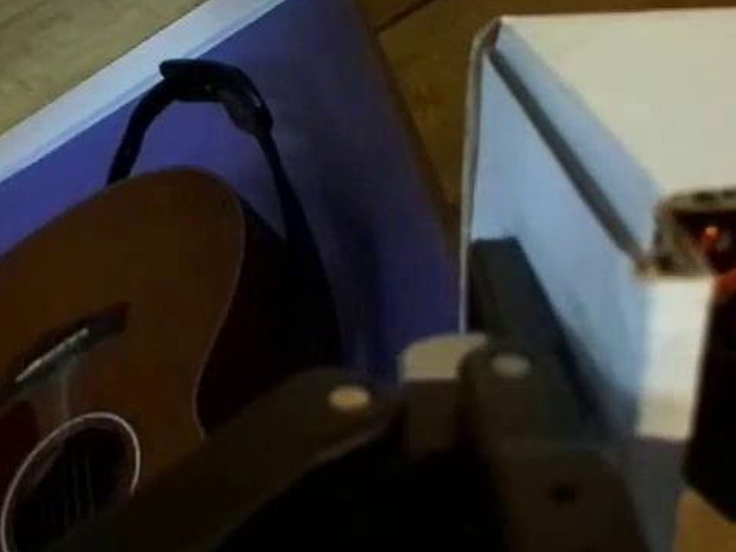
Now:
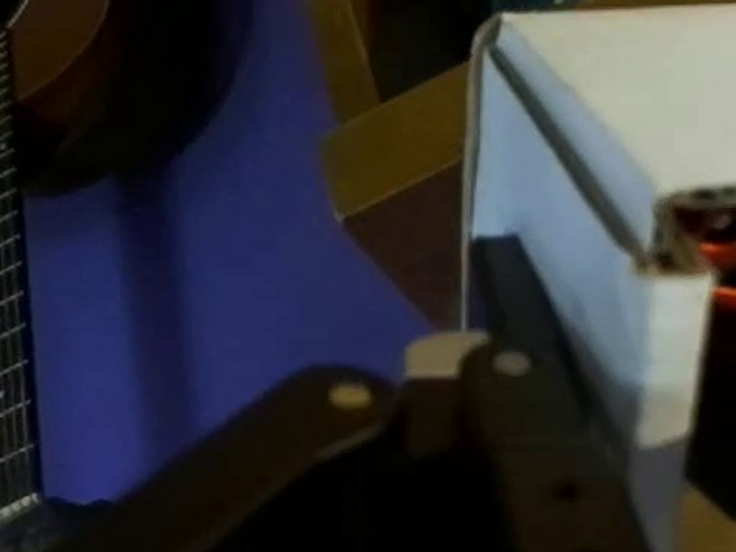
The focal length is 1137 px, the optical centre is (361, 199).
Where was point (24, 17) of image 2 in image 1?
hidden
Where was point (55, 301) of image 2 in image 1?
out of view
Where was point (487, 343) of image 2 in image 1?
on the gripper
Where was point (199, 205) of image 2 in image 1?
out of view
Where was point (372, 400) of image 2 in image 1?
on the gripper
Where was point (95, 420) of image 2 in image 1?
out of view
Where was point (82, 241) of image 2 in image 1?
out of view
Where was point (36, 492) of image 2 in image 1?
out of view
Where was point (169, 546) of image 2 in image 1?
on the gripper
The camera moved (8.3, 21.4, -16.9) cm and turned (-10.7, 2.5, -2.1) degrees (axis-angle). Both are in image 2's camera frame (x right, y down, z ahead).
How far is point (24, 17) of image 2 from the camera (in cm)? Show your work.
In image 1: hidden, so can't triangulate
Depth ≈ 92.5 cm
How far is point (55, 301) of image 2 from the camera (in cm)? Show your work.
In image 1: out of view, so can't triangulate
Depth ≈ 96.0 cm
